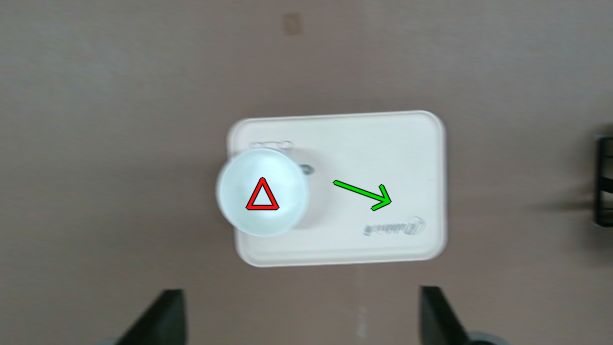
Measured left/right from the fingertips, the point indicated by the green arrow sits 9.5 centimeters right.
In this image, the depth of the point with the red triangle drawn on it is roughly 56.4 centimeters.
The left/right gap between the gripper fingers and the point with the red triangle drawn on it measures 8.6 centimeters left.
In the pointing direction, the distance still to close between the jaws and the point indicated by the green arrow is 41.2 centimeters.
